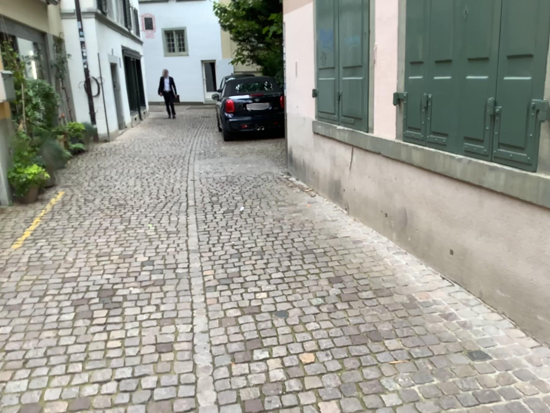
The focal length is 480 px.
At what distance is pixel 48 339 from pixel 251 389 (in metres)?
1.28

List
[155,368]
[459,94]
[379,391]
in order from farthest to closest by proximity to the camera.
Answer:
[459,94] > [155,368] > [379,391]

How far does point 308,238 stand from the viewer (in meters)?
4.29

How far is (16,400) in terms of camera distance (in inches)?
87.9

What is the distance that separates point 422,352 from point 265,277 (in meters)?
1.35

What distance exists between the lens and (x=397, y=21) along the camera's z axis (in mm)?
3674

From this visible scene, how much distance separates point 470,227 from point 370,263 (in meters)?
0.88

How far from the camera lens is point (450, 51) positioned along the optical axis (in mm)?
3028

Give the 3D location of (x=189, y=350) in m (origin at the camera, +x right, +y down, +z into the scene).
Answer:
(-0.47, 0.79, 2.63)

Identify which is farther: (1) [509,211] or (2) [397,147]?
(2) [397,147]

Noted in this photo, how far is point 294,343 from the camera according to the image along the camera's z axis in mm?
2656

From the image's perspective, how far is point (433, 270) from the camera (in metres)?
3.45

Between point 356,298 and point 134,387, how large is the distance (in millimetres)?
1495

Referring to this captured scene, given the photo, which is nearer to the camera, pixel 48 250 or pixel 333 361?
pixel 333 361

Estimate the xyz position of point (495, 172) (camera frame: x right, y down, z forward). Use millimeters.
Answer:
(1248, -192, 2728)

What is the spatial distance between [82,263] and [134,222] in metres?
1.14

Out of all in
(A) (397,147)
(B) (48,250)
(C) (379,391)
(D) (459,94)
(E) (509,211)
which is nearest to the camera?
(C) (379,391)

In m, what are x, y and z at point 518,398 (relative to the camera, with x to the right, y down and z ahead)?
(1.07, 0.84, 2.11)

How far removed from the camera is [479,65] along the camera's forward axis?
109 inches

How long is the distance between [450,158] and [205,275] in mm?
1923

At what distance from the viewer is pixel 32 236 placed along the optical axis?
465cm

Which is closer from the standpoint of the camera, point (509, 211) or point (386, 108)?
point (509, 211)

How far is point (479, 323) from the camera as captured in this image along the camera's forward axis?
8.99 feet
